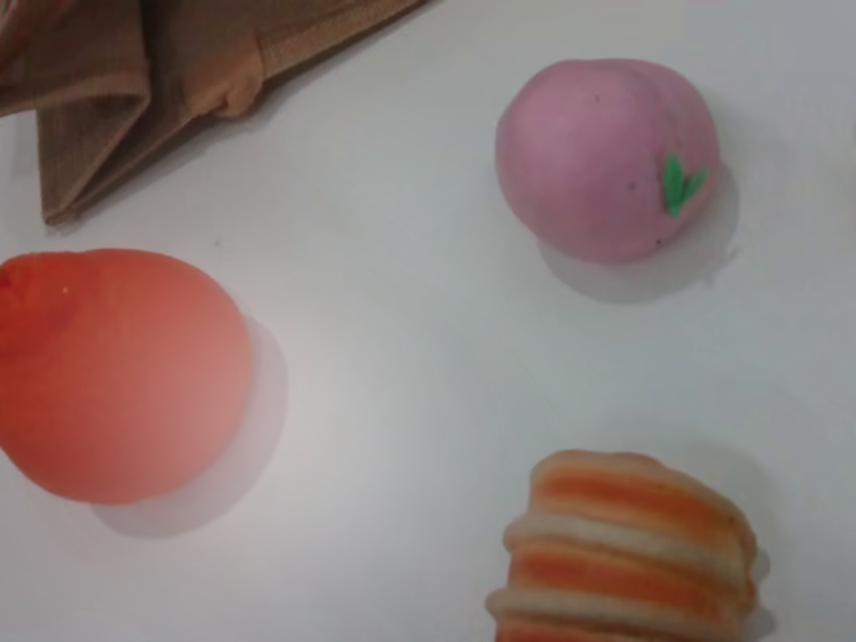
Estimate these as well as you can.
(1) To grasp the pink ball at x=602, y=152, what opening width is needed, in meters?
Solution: 0.061m
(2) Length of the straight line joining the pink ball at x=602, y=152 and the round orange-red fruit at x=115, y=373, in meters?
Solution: 0.146m
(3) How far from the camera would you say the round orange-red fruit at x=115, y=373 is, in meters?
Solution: 0.229m
